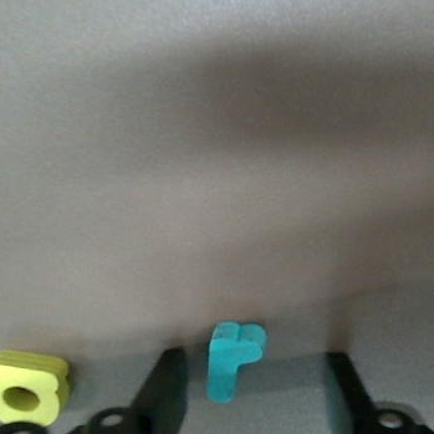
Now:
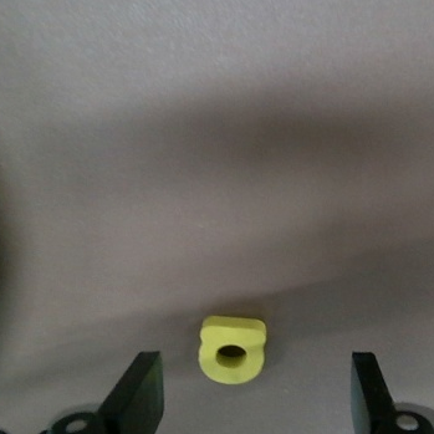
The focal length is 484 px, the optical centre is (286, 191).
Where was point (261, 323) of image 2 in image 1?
[58, 365]
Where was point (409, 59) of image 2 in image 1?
[208, 59]
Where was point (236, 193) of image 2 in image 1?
[11, 215]
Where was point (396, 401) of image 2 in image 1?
out of view
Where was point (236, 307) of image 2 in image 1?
[30, 344]
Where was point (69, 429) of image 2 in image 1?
on the gripper
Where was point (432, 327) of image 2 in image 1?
[264, 384]
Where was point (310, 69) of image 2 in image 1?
[81, 68]
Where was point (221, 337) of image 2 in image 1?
[6, 379]
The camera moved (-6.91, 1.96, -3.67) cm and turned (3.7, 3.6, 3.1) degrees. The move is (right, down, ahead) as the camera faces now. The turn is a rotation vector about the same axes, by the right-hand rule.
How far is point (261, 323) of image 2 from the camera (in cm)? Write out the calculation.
In image 1: (58, 365)
Lens distortion: small
With the camera's turn undone = (58, 365) rotated by (-3.7, -3.6, -3.1) degrees = (24, 421)
Disparity in x = 24 − 261 = -237 px
Pixels from centre = 24 − 286 = -262 px
Depth = (focal length × move right − pixels from centre × move ahead) ÷ disparity = (484 × (-6.91) − (-262) × (-3.67)) ÷ (-237) = (-3344.44 − 961.54) ÷ (-237) = -4305.98 ÷ (-237) = 18.2 cm
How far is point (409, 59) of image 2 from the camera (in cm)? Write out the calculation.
In image 1: (208, 59)
Lens distortion: small
With the camera's turn undone = (208, 59) rotated by (-3.7, -3.6, -3.1) degrees = (172, 96)
Disparity in x = 172 − 409 = -237 px
Pixels from centre = 172 − 286 = -114 px
Depth = (focal length × move right − pixels from centre × move ahead) ÷ disparity = (484 × (-6.91) − (-114) × (-3.67)) ÷ (-237) = (-3344.44 − 418.38) ÷ (-237) = -3762.82 ÷ (-237) = 15.9 cm
